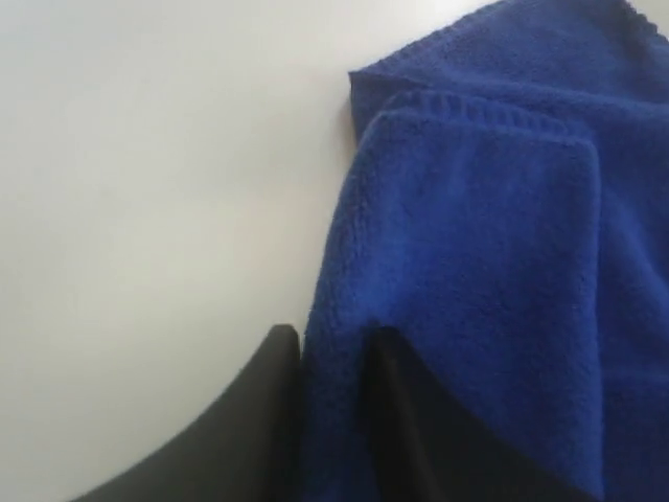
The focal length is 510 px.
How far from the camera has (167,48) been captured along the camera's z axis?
17.0cm

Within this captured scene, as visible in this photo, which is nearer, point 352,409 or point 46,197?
point 352,409

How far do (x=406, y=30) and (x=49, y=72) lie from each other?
0.117 meters

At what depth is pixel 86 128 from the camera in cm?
15.7

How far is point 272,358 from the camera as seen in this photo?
9.8 centimetres

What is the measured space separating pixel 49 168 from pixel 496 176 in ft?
0.418

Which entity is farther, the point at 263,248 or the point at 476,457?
the point at 263,248

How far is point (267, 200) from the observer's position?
14.9 cm

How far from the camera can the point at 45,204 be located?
0.146 meters

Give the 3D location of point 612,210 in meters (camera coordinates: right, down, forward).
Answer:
(0.082, -0.006, 0.152)

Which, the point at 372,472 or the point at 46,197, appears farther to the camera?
the point at 46,197

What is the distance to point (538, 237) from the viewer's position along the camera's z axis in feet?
0.471

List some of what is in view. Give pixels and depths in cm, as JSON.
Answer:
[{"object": "towel", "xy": [492, 209], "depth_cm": 14.2}]

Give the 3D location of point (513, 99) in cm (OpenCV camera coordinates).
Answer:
(5.6, -4.0, 16.1)

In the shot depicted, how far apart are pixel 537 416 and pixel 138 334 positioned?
0.102 m

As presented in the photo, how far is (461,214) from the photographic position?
0.459 ft

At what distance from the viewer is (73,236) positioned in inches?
5.61

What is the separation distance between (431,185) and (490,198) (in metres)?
0.019
